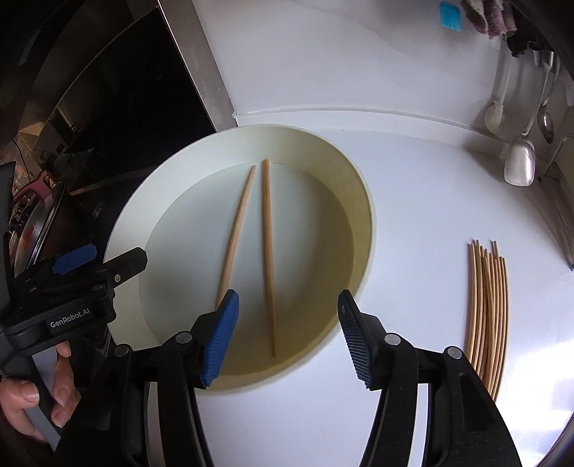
Guess how far the wide white plate at (126, 234) is from the lens. [cm] Tell me briefly.
About 22.4 cm from the camera.

Find the distance between the wide white plate at (126, 234) and the spot at pixel (379, 371). [cm] Tell me briefly.
Close to 29.1 cm.

Which is nearer to us in this shot, the spot at pixel (184, 277) or the spot at pixel (379, 371)? Tell me briefly.
Closer: the spot at pixel (379, 371)

What's the range from the camera to the spot at pixel (250, 387) in cm? Tell me briefly.
Roughly 11.1 cm from the viewpoint.

